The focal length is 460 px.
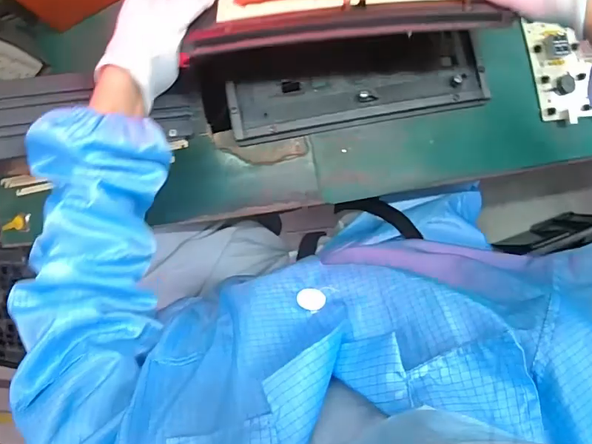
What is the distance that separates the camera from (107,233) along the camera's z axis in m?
0.316

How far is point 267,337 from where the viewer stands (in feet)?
0.939

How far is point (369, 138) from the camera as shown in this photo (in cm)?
45.1

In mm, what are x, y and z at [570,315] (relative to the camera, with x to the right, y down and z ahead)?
(166, 57, 232)

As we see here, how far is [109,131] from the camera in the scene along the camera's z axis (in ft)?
1.002

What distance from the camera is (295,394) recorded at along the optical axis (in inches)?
9.20

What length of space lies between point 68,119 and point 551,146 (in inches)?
18.42

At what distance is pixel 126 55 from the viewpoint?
0.313 meters

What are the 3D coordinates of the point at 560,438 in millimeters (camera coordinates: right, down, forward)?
(140, 111, 185)

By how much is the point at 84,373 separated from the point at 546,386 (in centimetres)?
27.9

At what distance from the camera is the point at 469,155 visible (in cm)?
44.7

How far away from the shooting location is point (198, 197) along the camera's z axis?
1.566ft

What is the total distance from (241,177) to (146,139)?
155mm

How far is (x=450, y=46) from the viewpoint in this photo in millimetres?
436

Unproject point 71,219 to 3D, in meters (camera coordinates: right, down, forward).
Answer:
(-0.161, 0.000, 0.300)
